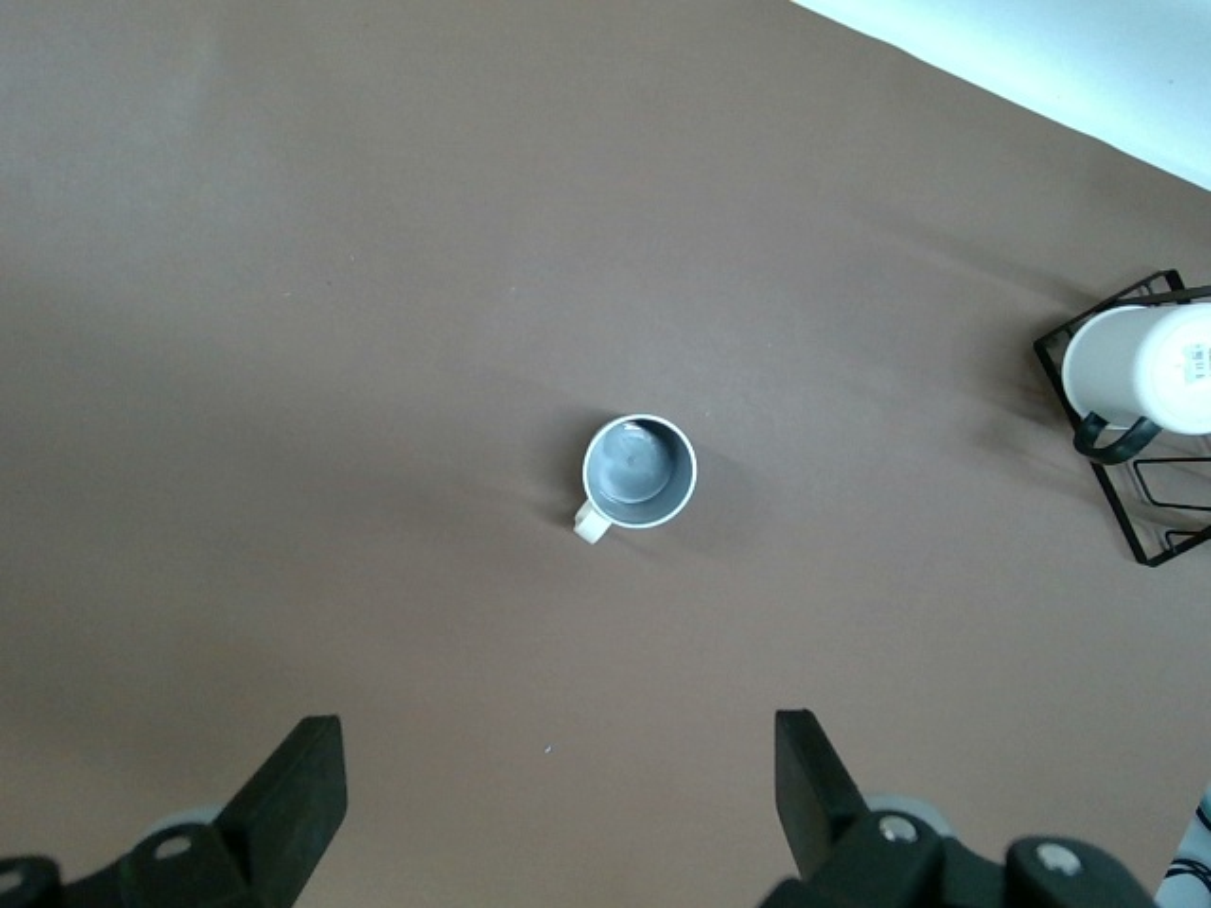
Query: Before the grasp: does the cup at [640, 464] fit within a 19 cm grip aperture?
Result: Yes.
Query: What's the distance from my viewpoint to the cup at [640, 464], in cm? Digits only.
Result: 61.9
